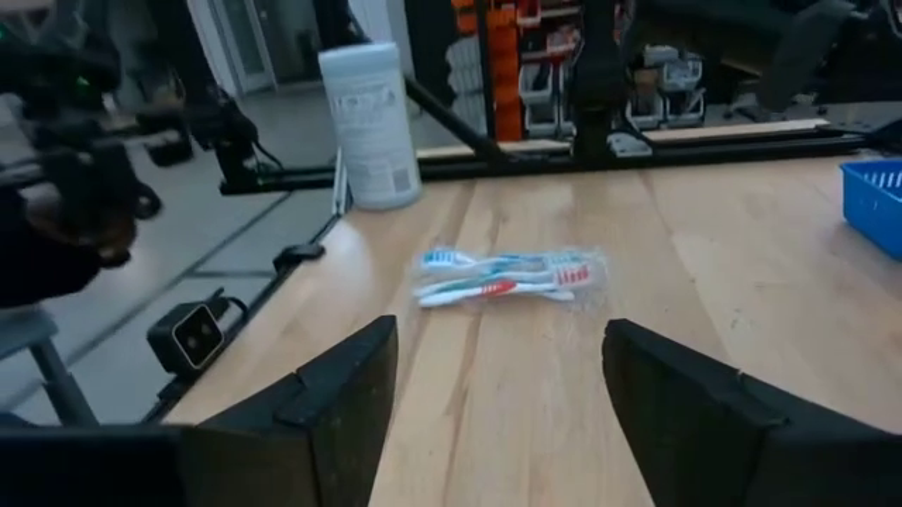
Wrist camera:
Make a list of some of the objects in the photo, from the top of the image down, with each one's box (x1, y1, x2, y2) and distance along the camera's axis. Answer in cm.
white plastic canister: [319, 42, 421, 210], 55.9 cm
toothbrush pack: [413, 248, 607, 307], 43.4 cm
black camera: [148, 303, 226, 377], 36.7 cm
gray stool: [0, 307, 99, 425], 63.0 cm

